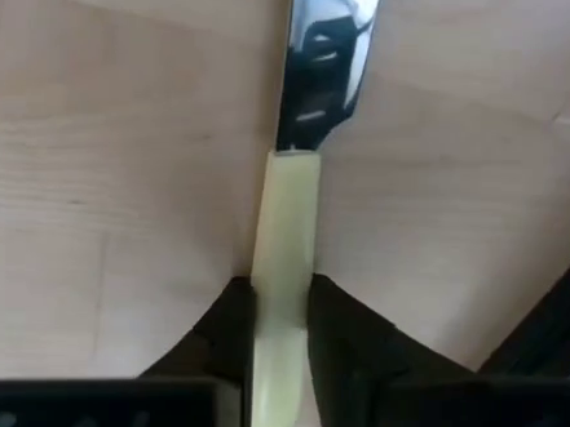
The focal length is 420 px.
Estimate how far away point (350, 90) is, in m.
0.070
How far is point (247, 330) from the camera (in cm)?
7.6
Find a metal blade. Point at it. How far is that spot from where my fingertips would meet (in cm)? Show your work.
Where the fingertips would meet: at (274, 292), depth ≈ 10.9 cm
Metal blade: at (334, 10), depth ≈ 6.5 cm
Forward = object depth − fingertip depth = 6.5 − 10.9 = -4.4 cm
Right of the fingertips ≈ 0.5 cm
Down from the fingertips ≈ -5.2 cm
Straight-line distance = √(forward² + right² + down²) = √((-4.4)² + 0.5² + (-5.2)²) = 6.8 cm
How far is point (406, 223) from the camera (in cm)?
8.8
